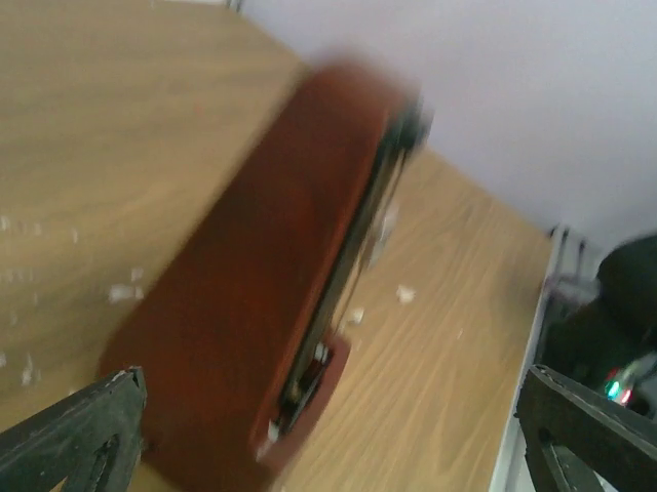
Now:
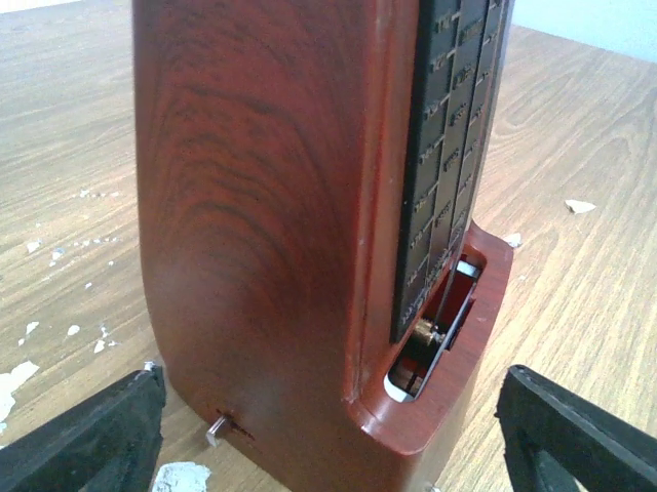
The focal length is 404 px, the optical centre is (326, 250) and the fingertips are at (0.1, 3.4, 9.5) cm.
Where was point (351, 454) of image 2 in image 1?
[240, 470]
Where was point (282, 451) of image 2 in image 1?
[190, 466]
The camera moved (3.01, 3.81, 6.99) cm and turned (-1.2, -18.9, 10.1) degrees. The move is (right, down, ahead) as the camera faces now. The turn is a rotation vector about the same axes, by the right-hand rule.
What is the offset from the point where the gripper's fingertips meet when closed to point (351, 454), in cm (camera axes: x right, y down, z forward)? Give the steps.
Same point in image 1: (240, 470)
Lens distortion: small
Without the rotation = (240, 470) rotated by (1.2, 18.9, -10.1) degrees = (413, 459)
Shift in x = 413 - 351 = 62 px
Pixels from centre = 413 - 326 = 87 px
Depth = (focal length × move right - pixels from centre × move ahead) / shift = (404 × 3.01 - 87 × 6.99) / 62 = (1216.04 - 608.13) / 62 = 607.91 / 62 = 9.8 cm
Right of the camera = (x - centre x) × depth / focal length = (351 - 326) × 9.8 / 404 = 0.6 cm
Down from the camera = (y - centre y) × depth / focal length = (454 - 250) × 9.8 / 404 = 4.9 cm
From the fingertips = (right, down, depth) - fingertips = (0.6, 4.9, 9.8) - (0.1, 3.4, 9.5) = (0.5, 1.5, 0.3) cm
Between the fingers? maybe
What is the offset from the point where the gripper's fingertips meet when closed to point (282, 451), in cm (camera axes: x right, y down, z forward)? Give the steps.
Same point in image 1: (190, 466)
Lens distortion: small
Without the rotation = (190, 466) rotated by (1.2, 18.9, -10.1) degrees = (365, 455)
Shift in x = 365 - 282 = 83 px
Pixels from centre = 365 - 326 = 39 px
Depth = (focal length × move right - pixels from centre × move ahead) / shift = (404 × 3.01 - 39 × 6.99) / 83 = (1216.04 - 272.61) / 83 = 943.43 / 83 = 11.4 cm
Right of the camera = (x - centre x) × depth / focal length = (282 - 326) × 11.4 / 404 = -1.2 cm
Down from the camera = (y - centre y) × depth / focal length = (451 - 250) × 11.4 / 404 = 5.7 cm
From the fingertips = (right, down, depth) - fingertips = (-1.2, 5.7, 11.4) - (0.1, 3.4, 9.5) = (-1.3, 2.3, 1.9) cm
Between the fingers? no
